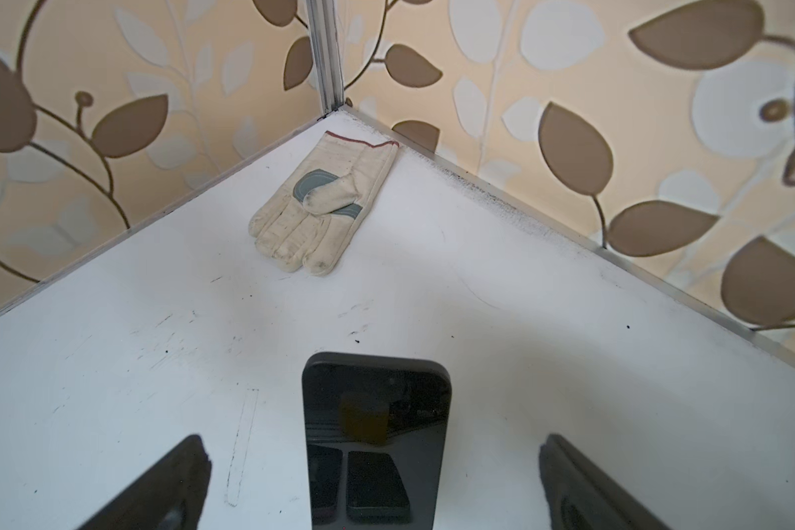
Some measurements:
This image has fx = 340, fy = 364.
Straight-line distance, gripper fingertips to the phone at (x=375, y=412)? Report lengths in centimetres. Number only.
7.9
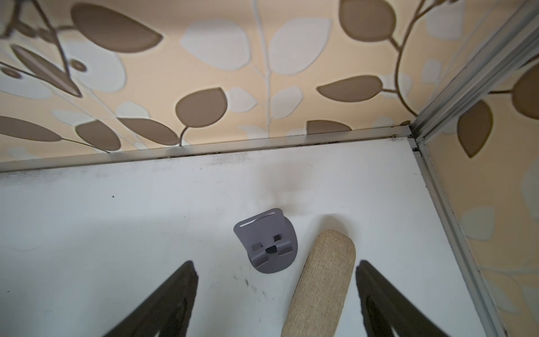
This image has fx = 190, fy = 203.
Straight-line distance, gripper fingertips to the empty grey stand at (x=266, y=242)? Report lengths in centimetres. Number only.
15.2
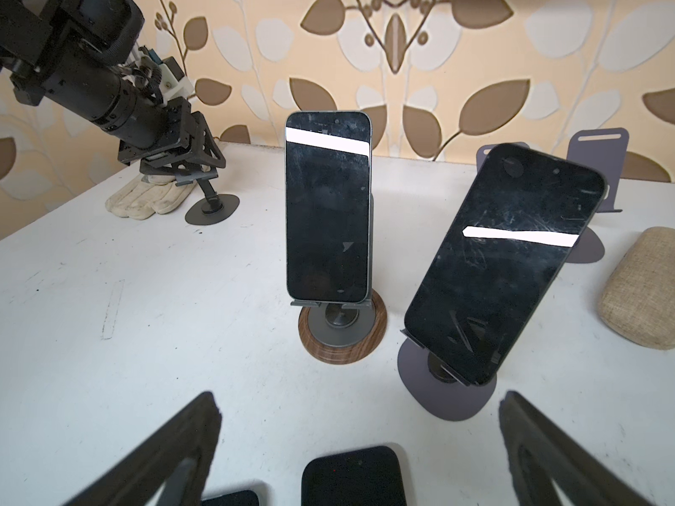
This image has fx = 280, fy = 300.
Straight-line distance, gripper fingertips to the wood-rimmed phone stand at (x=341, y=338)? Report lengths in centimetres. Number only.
18.7
